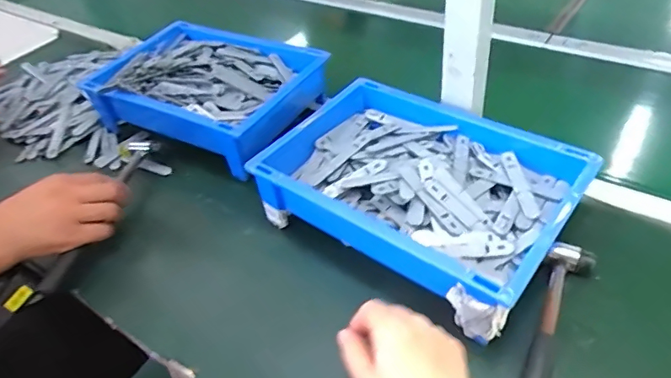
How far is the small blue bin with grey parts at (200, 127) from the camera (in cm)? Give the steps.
Endpoints: (87, 75), (296, 117)
Physical size ≈ 31.5 cm
Size in pixels = √((296 − 87)² + (117 − 75)²) = 213 px
Focal length ≈ 500 px
Depth = focal length × physical size / size in pixels = 500 × 31.5 / 213 = 73.9 cm
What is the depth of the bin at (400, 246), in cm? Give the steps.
Endpoints: (257, 153), (550, 249)
Physical size ≈ 34.1 cm
Size in pixels = √((550 − 257)² + (249 − 153)²) = 308 px
Depth = focal length × physical size / size in pixels = 500 × 34.1 / 308 = 55.4 cm
